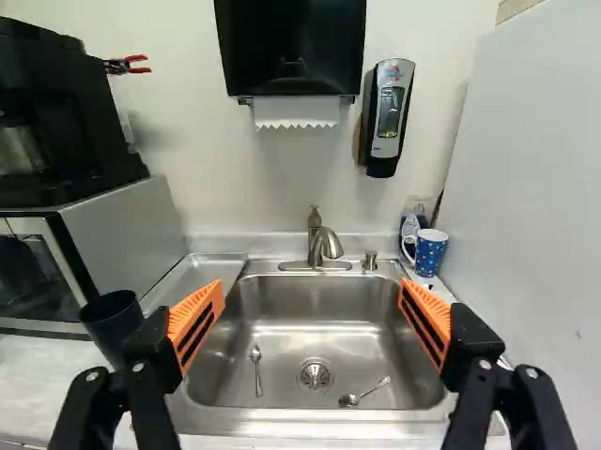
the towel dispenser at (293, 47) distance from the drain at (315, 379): 83.6cm
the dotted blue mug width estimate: 13.6cm
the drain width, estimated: 10.3cm
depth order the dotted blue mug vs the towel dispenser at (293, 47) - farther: the dotted blue mug
